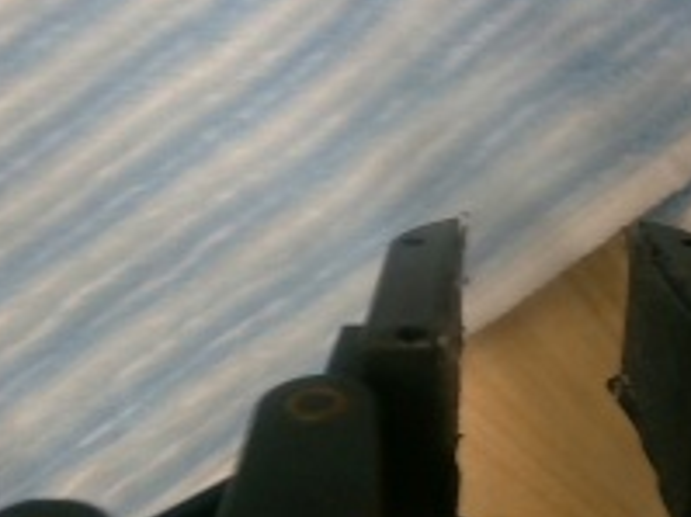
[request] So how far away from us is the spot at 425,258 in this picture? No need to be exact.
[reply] 4 inches
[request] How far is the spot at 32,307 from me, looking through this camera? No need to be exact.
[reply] 7 inches
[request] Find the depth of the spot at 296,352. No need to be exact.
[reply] 6 inches
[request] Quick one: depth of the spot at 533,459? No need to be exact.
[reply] 6 inches
